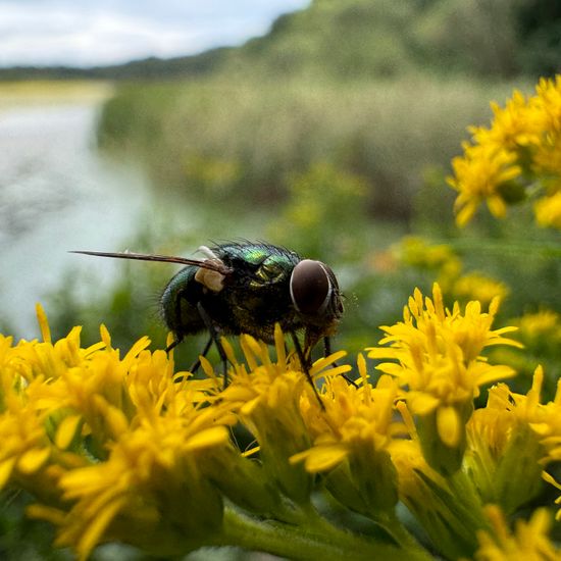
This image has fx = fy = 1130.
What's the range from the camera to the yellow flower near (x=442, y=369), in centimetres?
4.0 cm
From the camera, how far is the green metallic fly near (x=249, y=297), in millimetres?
50 mm
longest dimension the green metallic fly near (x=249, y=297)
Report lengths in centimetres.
1.2 cm
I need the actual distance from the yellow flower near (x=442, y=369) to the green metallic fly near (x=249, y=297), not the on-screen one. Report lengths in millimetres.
13 mm
